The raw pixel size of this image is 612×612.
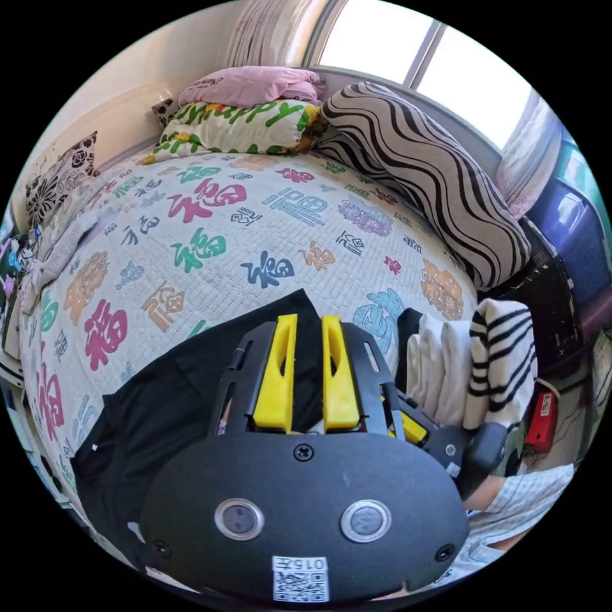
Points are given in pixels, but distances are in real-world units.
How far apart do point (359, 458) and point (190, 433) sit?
0.242 meters

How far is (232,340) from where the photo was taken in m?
0.243

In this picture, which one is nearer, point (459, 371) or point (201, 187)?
point (459, 371)

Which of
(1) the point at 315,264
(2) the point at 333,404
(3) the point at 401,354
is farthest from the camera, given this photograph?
(1) the point at 315,264

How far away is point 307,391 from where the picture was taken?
0.240 meters

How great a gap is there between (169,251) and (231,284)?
0.172 meters

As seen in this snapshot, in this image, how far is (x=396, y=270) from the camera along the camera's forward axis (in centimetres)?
39.3

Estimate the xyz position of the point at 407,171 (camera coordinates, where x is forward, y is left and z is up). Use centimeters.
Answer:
(45.7, -34.7, 49.4)

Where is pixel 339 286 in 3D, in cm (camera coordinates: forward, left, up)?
(33.1, -5.7, 4.6)

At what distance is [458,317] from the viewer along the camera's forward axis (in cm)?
38.1

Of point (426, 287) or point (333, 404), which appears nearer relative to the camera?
point (333, 404)

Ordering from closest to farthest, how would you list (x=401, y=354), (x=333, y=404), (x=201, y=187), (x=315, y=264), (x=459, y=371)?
(x=333, y=404)
(x=459, y=371)
(x=401, y=354)
(x=315, y=264)
(x=201, y=187)

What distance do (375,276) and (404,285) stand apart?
0.080m

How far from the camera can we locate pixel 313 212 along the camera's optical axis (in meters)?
0.420

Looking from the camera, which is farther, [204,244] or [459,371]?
[204,244]

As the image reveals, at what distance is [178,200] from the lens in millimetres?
362

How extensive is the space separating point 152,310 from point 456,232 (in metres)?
0.841

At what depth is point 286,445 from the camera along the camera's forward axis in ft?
0.153

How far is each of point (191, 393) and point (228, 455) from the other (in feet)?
0.708

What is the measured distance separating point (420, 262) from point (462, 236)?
0.769 feet

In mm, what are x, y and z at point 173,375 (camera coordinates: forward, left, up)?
(200, 191, -90)

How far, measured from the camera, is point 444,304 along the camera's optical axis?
0.387 meters

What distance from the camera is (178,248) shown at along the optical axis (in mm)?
293
